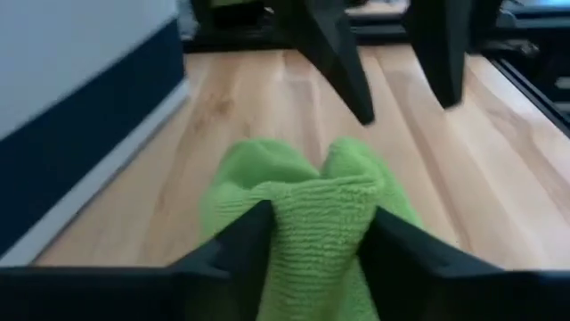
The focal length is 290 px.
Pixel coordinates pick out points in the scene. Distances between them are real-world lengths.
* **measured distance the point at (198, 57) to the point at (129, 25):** 19.5 centimeters
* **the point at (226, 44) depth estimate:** 40.0 centimeters
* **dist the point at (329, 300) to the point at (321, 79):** 29.0 centimeters
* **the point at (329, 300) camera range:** 9.5 centimeters
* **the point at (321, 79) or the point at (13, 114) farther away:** the point at (321, 79)
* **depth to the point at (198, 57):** 40.2 centimeters
